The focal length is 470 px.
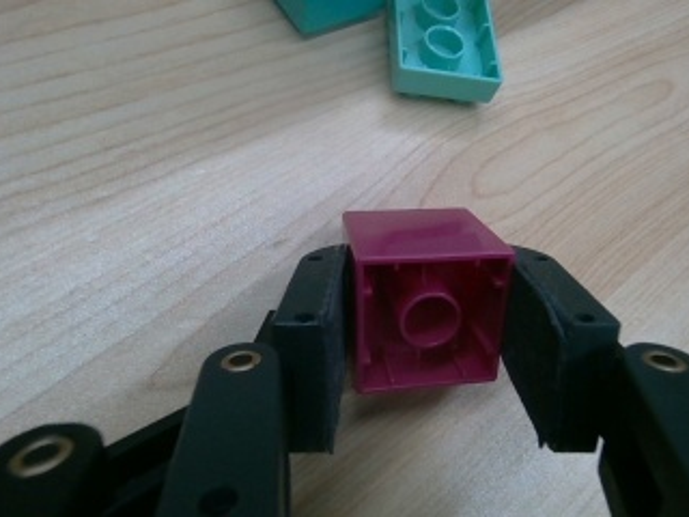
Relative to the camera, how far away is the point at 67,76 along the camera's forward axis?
0.425ft

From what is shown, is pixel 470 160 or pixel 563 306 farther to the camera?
pixel 470 160

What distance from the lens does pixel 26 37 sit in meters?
0.132

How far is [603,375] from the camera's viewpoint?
69 mm

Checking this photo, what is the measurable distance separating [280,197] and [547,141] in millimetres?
89

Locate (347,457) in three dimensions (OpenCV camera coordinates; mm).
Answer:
(1, 44, 102)

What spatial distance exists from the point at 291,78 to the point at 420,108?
0.040 meters

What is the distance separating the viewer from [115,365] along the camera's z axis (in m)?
0.103

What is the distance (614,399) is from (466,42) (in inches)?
4.76

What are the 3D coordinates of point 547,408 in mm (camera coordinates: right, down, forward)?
(34, 25, 75)

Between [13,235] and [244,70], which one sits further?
[244,70]

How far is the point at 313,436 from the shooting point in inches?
3.00

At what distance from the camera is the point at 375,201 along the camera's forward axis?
0.422 feet

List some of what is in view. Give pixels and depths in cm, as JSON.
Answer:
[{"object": "magenta block", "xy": [427, 313], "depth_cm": 9.0}]

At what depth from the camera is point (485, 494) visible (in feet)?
0.337

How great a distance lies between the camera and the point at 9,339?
0.335 ft

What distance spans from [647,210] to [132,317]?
151 mm
